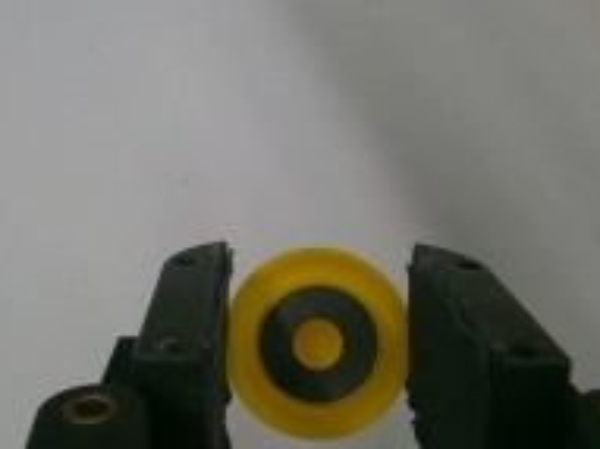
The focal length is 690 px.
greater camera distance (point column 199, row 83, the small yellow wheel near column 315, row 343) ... Point column 199, row 83.
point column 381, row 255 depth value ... 16.8cm.
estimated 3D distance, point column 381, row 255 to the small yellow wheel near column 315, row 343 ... 8.3cm.
